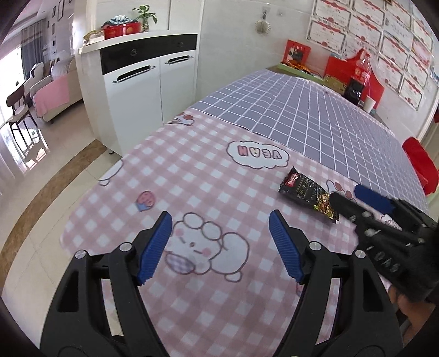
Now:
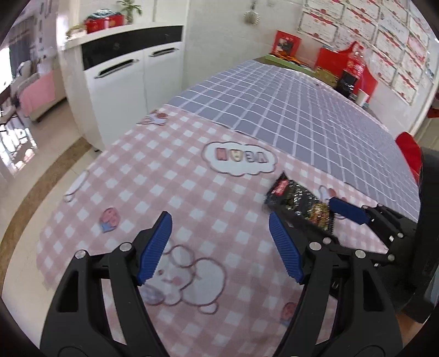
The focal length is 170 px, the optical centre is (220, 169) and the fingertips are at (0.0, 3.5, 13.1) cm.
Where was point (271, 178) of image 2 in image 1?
[284, 171]
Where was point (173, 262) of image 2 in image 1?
[204, 235]
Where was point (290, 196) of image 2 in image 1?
[300, 187]
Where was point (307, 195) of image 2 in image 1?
[315, 187]
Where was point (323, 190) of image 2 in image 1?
[329, 183]
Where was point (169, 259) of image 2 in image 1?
[200, 233]
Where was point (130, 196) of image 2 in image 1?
[164, 181]
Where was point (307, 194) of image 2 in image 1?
[315, 186]
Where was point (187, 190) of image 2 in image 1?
[215, 178]
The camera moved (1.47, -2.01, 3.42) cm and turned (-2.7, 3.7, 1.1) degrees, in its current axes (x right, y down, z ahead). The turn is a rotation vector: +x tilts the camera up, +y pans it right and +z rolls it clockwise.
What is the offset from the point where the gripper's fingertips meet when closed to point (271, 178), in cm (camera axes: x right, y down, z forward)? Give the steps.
Match in image 1: (284, 171)
Lens distortion: small
Without the rotation = (284, 171) rotated by (2.7, -3.7, -1.1) degrees = (272, 162)
Disparity in y = 162 − 178 = -16 px
Pixels from centre = 162 − 169 = -7 px
Depth = (focal length × move down − pixels from centre × move ahead) / disparity = (170 × (-2.01) − (-7) × 3.42) / (-16) = (-341.7 − (-23.94)) / (-16) = -317.76 / (-16) = 19.9 cm
Right of the camera = (x − centre x) × depth / focal length = (271 − 220) × 19.9 / 170 = 6.0 cm
Down from the camera = (y − centre y) × depth / focal length = (178 − 169) × 19.9 / 170 = 1.1 cm
From the fingertips = (right, down, depth) − fingertips = (6.0, 1.1, 19.9) − (0.0, 3.5, 13.1) = (6.0, -2.4, 6.8) cm
Is that point where the fingertips would close? no
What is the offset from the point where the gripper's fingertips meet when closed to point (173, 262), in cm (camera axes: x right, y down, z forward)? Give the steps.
Match in image 1: (204, 235)
Lens distortion: too large to triangulate
Estimated depth ≈ 12.2 cm
Right of the camera ≈ -3.9 cm
Down from the camera ≈ 7.8 cm
From the fingertips = (right, down, depth) − fingertips = (-3.9, 7.8, 12.2) − (0.0, 3.5, 13.1) = (-3.9, 4.3, -0.9) cm
Is that point where the fingertips would close? no
